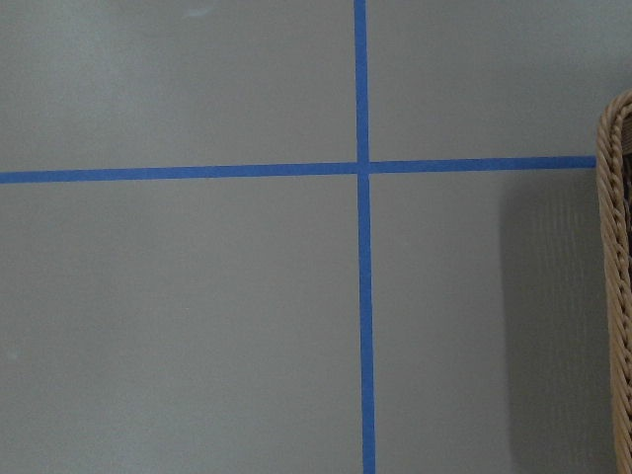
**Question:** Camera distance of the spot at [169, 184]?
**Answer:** around 40.3cm

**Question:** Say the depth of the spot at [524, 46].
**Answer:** around 38.4cm

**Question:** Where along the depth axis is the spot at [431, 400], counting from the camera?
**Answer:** around 37.1cm

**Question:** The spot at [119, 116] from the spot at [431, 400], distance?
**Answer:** around 36.4cm

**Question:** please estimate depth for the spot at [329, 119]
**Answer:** around 39.5cm

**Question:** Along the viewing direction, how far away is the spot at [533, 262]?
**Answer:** around 36.8cm

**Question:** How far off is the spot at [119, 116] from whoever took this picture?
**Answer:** around 41.2cm

